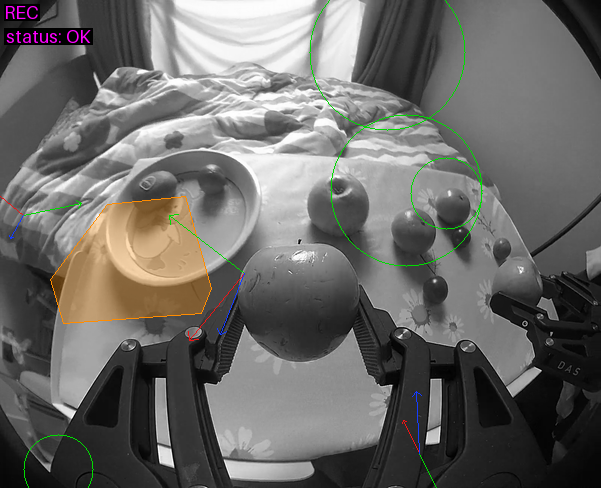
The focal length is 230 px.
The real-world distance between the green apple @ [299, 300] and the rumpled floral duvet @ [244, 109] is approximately 79.2cm.
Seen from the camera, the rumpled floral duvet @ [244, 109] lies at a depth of 70.9cm.
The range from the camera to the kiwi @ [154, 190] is 23.9cm.
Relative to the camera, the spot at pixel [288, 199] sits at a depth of 29.8cm.
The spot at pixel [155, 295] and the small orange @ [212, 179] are 15.0cm apart.
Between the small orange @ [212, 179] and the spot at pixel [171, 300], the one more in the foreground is the spot at pixel [171, 300].
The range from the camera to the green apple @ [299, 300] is 7.7cm.
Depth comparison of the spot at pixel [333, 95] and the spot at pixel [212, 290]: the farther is the spot at pixel [333, 95].
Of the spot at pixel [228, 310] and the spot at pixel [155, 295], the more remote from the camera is the spot at pixel [155, 295].
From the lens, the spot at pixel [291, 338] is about 7.7cm away.
